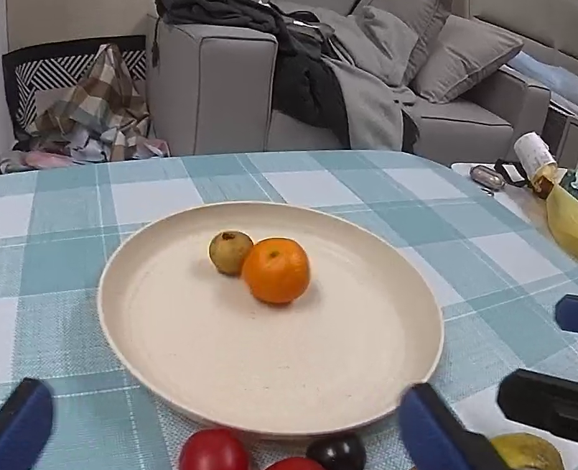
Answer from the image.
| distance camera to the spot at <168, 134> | 1178 millimeters |
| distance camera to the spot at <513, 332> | 282 millimeters |
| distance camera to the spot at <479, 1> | 1672 millimeters |
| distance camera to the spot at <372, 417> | 174 millimeters |
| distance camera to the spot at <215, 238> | 276 millimeters |
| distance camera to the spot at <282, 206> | 320 millimeters |
